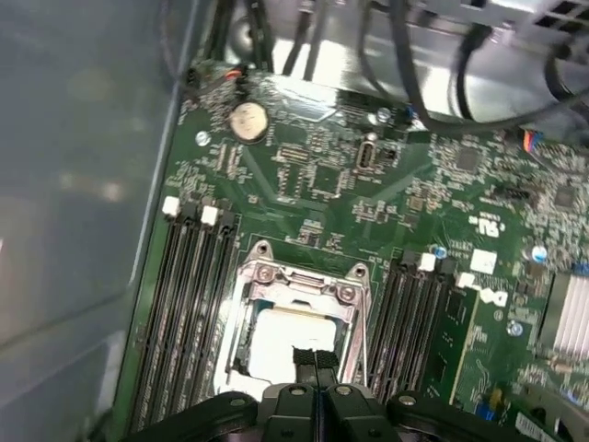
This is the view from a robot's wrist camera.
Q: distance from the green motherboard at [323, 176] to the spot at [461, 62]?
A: Roughly 0.11 m in a straight line.
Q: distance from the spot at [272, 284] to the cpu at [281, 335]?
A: Roughly 0.03 m in a straight line.
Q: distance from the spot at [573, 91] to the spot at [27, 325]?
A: Roughly 0.30 m in a straight line.
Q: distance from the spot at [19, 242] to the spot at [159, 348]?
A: Roughly 0.12 m in a straight line.
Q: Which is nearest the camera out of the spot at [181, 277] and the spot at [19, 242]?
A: The nearer one is the spot at [19, 242].
